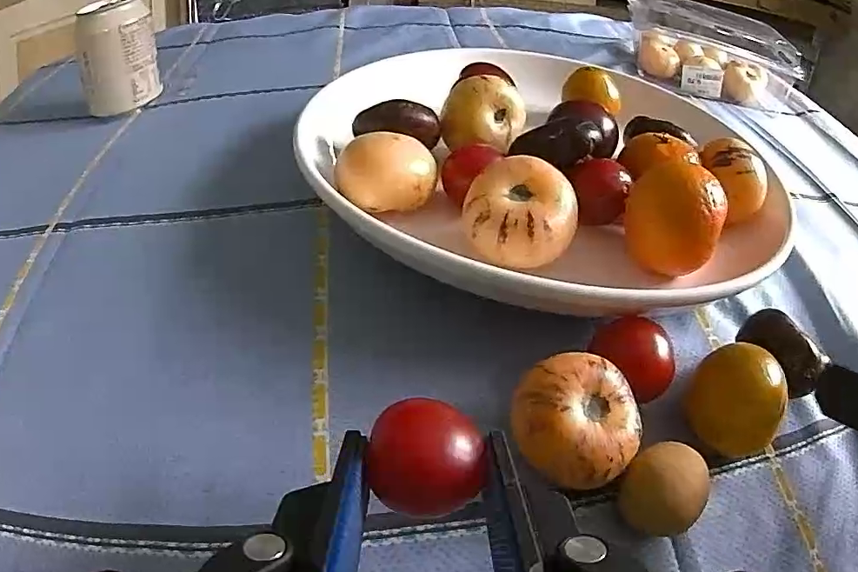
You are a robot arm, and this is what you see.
[request] Who is nearer to the camera, the cloth at [102, 337] or the heaped white bowl?
[reply] heaped white bowl
[request] What's the red tomato at [425, 455]'s width, in inches?
[reply] 1.0
[request] Tell me the distance from the viewpoint to the red tomato at [425, 455]. (Unit: inches)
[reply] 4.2
